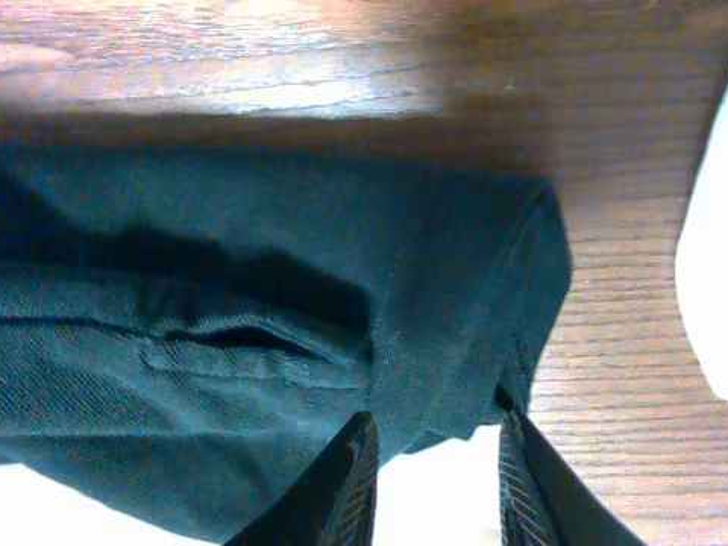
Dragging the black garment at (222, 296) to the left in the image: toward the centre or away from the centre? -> away from the centre
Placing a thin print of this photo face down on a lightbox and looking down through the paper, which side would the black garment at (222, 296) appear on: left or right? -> right
